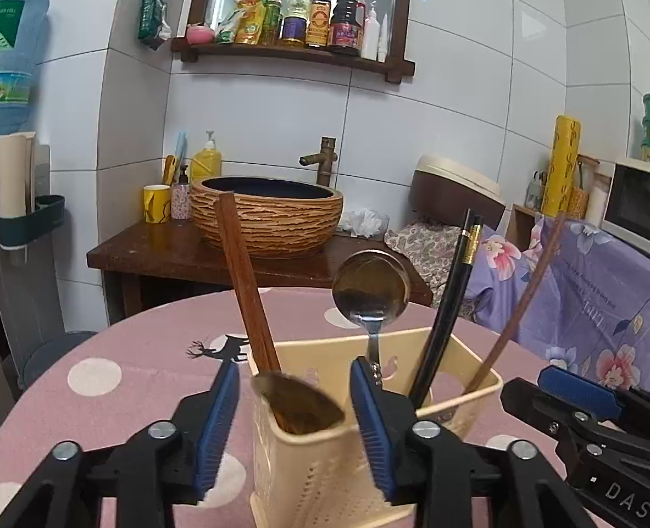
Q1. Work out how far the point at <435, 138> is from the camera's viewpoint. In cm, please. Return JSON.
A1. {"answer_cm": 105}

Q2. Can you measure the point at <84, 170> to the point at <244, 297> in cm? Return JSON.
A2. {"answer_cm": 73}

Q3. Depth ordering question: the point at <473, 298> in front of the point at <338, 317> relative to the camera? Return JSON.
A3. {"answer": false}

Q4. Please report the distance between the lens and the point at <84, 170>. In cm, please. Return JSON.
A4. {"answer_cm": 62}

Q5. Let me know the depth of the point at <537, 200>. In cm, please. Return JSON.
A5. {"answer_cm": 105}

